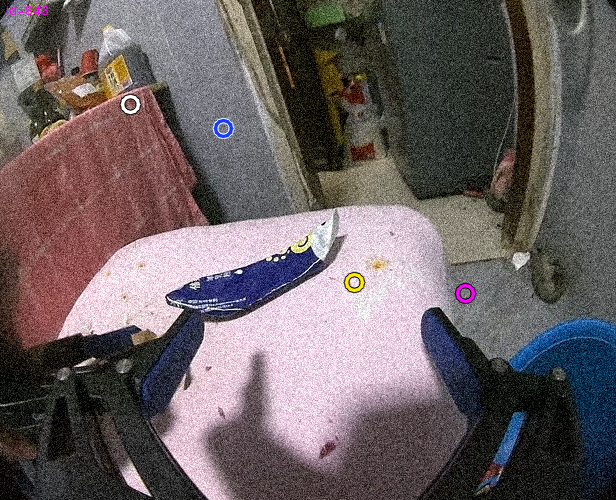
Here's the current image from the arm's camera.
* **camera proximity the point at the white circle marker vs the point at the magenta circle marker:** the point at the white circle marker
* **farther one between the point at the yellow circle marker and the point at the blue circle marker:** the point at the blue circle marker
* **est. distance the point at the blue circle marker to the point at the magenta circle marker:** 80.0 centimetres
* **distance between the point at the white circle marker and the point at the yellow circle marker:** 53.7 centimetres
